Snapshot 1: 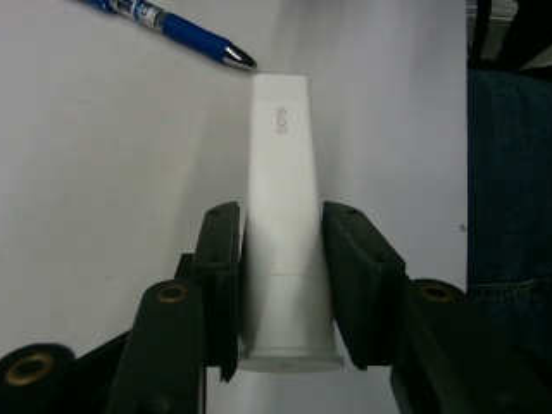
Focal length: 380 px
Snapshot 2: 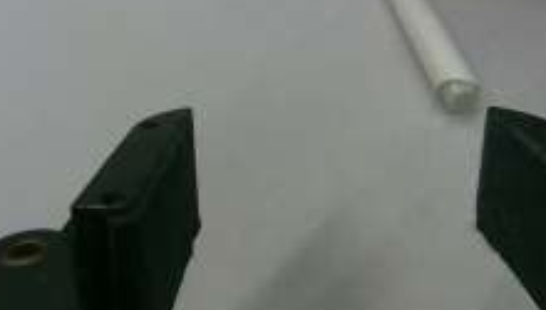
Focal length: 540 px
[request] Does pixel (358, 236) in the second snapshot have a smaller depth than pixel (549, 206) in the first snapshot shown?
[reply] Yes.
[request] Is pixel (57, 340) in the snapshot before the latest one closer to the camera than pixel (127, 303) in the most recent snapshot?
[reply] No.
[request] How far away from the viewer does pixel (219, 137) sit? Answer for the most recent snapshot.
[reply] 169 millimeters.
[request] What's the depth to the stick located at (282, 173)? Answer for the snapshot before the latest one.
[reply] 88 millimeters.
